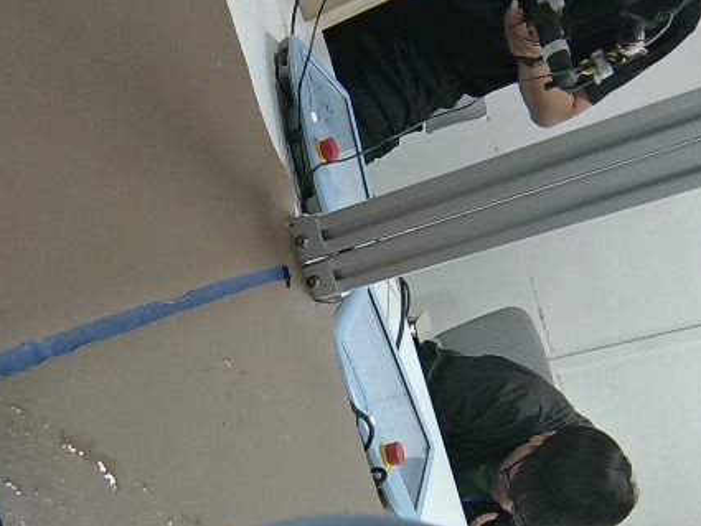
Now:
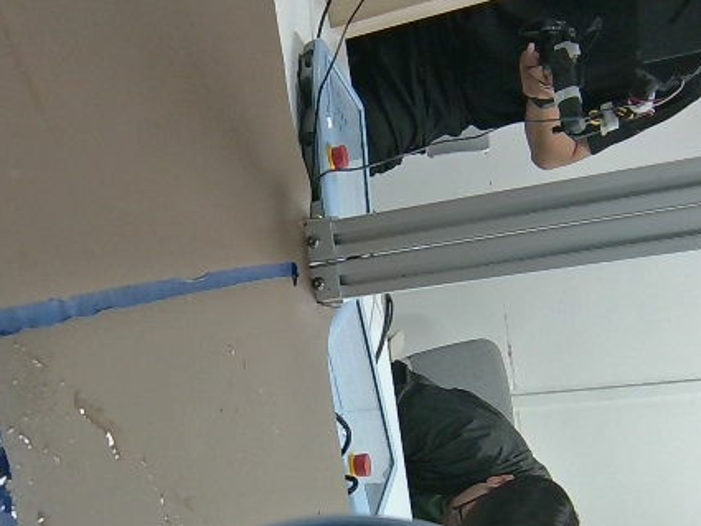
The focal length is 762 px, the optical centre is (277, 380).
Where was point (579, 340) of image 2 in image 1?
[611, 293]
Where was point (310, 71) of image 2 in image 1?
[288, 69]
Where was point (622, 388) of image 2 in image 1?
[662, 335]
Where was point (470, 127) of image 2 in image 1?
[464, 96]
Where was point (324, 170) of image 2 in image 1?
[314, 165]
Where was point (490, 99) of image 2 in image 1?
[480, 65]
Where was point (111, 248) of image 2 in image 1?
[81, 283]
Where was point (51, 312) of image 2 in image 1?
[25, 356]
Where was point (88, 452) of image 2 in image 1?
[83, 488]
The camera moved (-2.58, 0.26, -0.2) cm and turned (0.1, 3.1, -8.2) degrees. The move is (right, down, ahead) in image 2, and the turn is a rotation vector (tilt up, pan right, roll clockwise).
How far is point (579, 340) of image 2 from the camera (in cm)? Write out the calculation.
In image 1: (611, 293)
Lens distortion: small
Without the rotation = (611, 293) rotated by (-0.1, -3.1, 8.2) degrees = (572, 341)
Disparity in x = 572 - 579 = -7 px, too small to triangulate
Depth ≈ 237.8 cm
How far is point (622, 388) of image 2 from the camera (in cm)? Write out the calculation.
In image 1: (662, 335)
Lens distortion: small
Without the rotation = (662, 335) rotated by (-0.1, -3.1, 8.2) degrees = (614, 389)
Disparity in x = 614 - 622 = -8 px, too small to triangulate
Depth ≈ 236.0 cm
